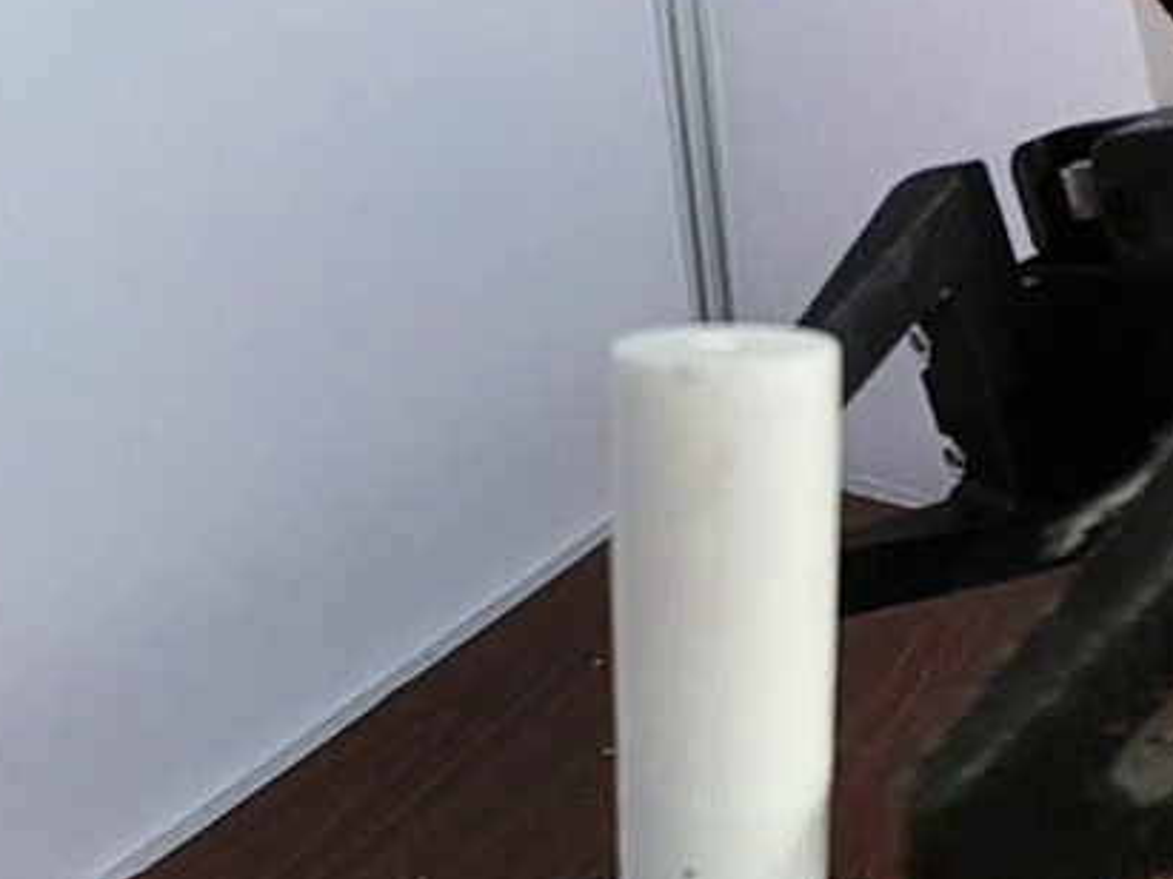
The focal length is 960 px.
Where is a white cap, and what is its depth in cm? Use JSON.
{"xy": [723, 409], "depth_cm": 5.7}
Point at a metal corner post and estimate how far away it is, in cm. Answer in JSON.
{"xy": [683, 47], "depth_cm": 76.5}
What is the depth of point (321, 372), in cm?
56.9
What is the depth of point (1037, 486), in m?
0.14
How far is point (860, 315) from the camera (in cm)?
12.8
